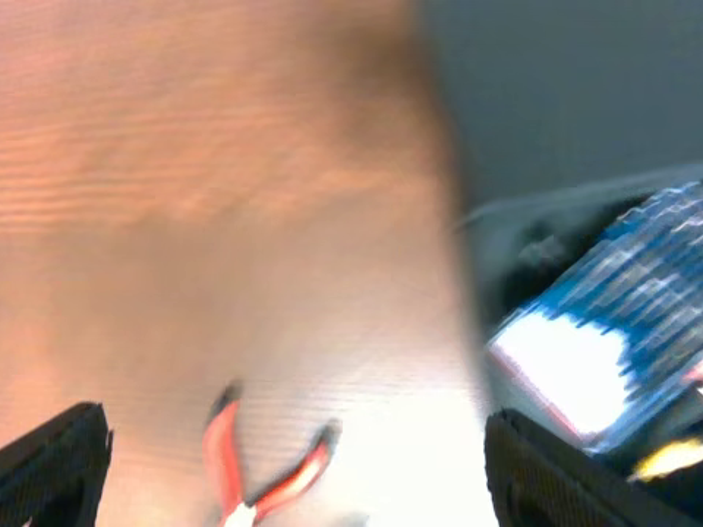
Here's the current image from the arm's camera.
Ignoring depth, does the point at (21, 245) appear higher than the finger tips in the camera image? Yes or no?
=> yes
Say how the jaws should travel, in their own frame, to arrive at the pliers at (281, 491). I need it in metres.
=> left 0.011 m; down 0.207 m; forward 0.149 m
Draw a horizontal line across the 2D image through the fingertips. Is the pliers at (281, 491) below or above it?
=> below
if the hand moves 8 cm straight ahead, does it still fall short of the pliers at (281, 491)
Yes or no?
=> yes
